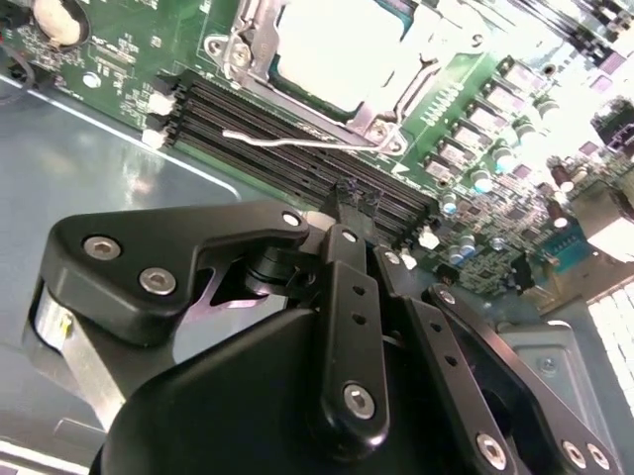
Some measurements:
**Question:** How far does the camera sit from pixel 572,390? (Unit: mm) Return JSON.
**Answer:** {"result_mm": 169}

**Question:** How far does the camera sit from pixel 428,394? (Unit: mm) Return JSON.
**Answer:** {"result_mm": 76}

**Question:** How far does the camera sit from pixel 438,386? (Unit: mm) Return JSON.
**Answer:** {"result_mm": 75}

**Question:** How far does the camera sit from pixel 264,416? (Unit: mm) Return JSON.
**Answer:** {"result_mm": 61}

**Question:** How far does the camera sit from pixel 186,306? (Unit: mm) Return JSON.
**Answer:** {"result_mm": 71}

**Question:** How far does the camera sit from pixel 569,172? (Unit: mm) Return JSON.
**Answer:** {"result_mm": 183}

